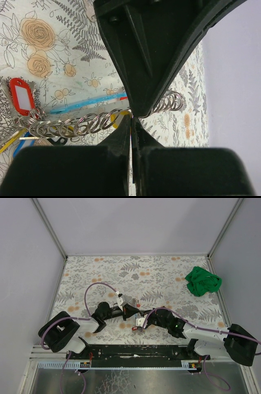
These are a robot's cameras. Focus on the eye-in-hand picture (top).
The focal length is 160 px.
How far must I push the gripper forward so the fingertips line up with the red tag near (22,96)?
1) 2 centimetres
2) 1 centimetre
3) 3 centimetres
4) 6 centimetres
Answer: 3
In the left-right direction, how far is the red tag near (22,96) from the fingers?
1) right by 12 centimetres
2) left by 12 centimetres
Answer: 2
